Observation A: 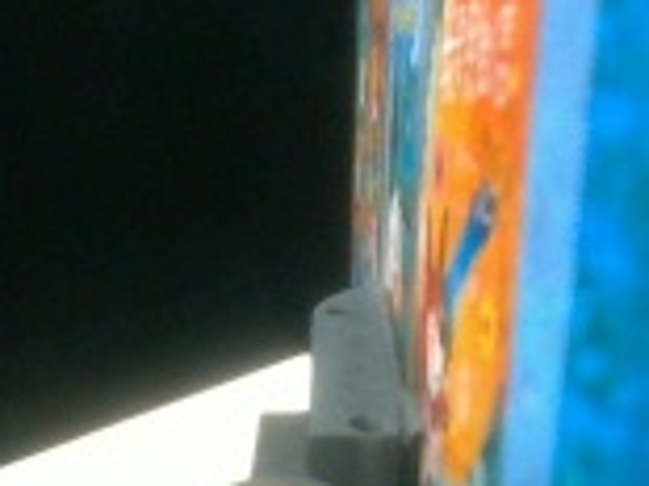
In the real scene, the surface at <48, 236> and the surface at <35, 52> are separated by 0.26 metres, point to point.
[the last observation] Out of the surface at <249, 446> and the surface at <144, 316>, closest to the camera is the surface at <249, 446>.
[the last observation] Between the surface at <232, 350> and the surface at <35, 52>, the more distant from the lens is the surface at <232, 350>.
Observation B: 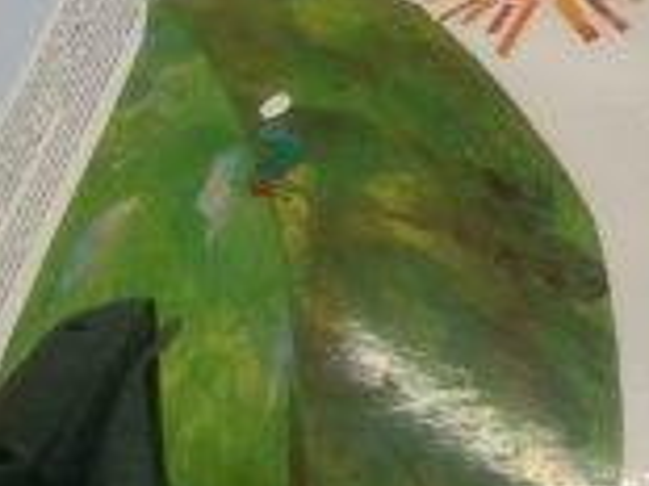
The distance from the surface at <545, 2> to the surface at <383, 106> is 0.03 metres.
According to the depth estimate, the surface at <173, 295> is 0.13 metres from the camera.
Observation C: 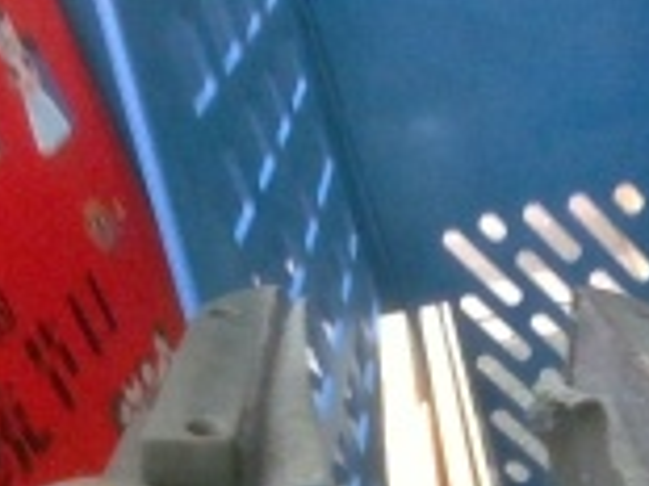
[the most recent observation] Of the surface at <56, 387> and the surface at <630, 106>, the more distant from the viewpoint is the surface at <630, 106>.
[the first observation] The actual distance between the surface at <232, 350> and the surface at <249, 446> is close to 1.06 metres.
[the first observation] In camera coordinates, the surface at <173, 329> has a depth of 1.50 metres.
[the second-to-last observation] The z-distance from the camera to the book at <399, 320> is 0.10 metres.
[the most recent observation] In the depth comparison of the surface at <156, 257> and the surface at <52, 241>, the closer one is the surface at <52, 241>.
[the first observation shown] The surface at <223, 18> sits 1.46 metres from the camera.
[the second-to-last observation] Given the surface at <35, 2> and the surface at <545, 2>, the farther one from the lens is the surface at <35, 2>.
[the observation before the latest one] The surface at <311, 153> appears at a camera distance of 0.14 metres.
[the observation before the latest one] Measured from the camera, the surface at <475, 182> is 0.12 metres away.
